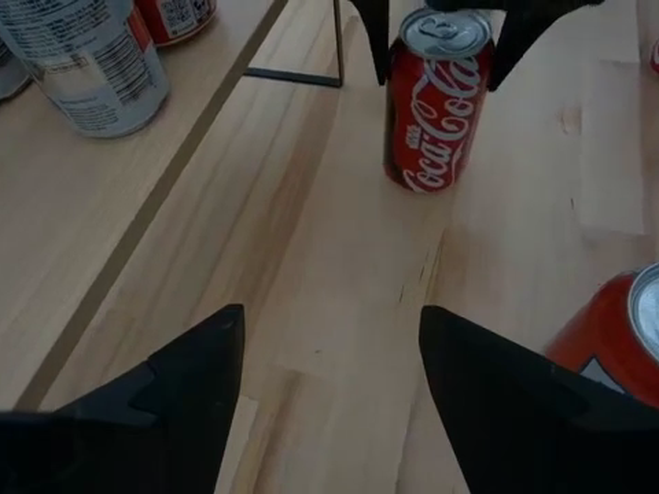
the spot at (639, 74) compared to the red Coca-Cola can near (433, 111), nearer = The red Coca-Cola can near (433, 111)
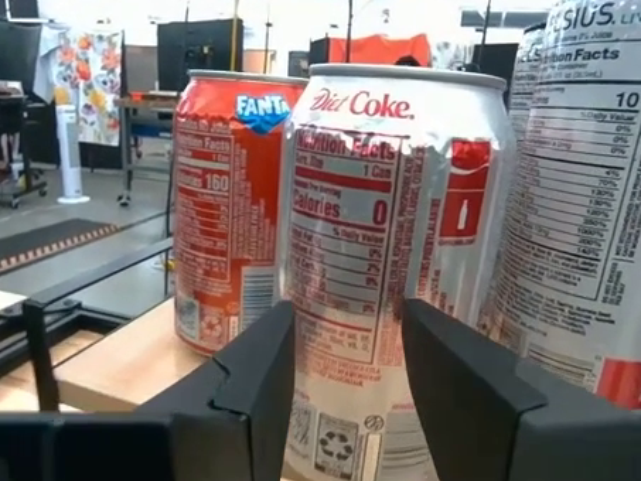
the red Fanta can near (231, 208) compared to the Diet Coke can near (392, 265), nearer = The Diet Coke can
